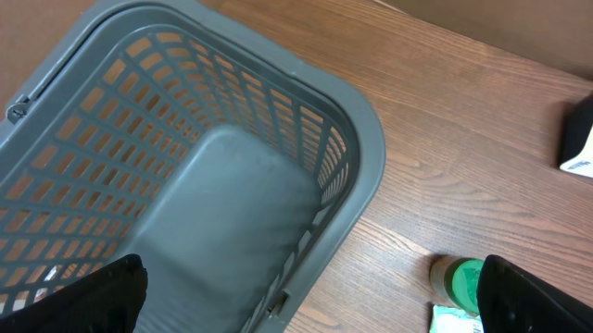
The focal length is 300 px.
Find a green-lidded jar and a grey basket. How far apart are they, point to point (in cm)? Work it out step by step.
Green-lidded jar: pixel (456, 271), depth ≈ 37.8 cm
Grey basket: pixel (192, 148), depth ≈ 50.3 cm
Difference in the image plane ≈ 41.1 cm
Depth difference = 50.3 - 37.8 = 12.5 cm
Distance = √(difference in the image plane² + depth difference²) = √(41.1² + 12.5²) = 43.0 cm
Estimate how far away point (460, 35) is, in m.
0.544
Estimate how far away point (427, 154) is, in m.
0.499
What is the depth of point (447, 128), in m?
0.507
